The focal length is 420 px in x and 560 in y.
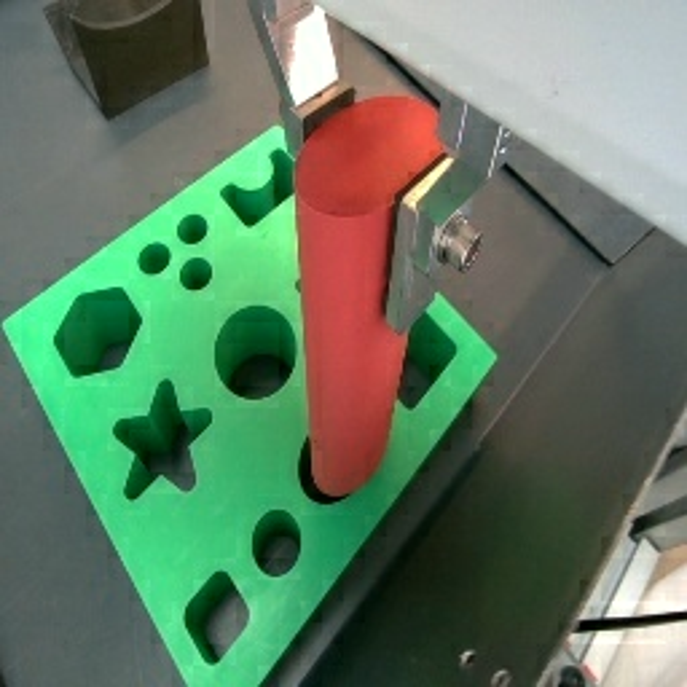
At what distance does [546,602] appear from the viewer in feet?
0.482

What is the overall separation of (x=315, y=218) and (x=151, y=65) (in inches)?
15.35

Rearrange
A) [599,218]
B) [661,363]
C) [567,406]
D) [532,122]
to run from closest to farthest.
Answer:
[532,122], [661,363], [567,406], [599,218]

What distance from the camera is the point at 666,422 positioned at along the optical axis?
0.545 feet

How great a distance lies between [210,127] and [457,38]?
393 mm

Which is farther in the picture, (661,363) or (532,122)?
(661,363)

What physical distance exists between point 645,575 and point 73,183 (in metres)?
0.528

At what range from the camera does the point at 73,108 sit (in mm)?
417

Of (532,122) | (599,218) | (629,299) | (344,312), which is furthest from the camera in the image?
(599,218)

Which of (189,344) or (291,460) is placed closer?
(291,460)

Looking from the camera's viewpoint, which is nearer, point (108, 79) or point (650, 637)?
point (650, 637)

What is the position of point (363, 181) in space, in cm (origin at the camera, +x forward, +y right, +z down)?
(12.1, 0.8, -3.6)

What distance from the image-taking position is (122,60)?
0.394 m

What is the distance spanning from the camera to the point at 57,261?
0.345 metres

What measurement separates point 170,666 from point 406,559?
0.485 ft

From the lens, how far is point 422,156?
0.410ft

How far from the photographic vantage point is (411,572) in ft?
0.798

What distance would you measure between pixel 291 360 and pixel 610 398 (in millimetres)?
198

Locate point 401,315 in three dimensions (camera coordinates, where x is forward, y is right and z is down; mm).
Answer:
(131, 20, -7)

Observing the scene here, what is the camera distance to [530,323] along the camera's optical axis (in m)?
0.353

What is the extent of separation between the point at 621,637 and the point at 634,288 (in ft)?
0.599

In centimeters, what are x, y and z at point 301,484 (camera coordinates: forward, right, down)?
(25.4, -2.0, 6.3)

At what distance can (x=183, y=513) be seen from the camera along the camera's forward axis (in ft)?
0.748
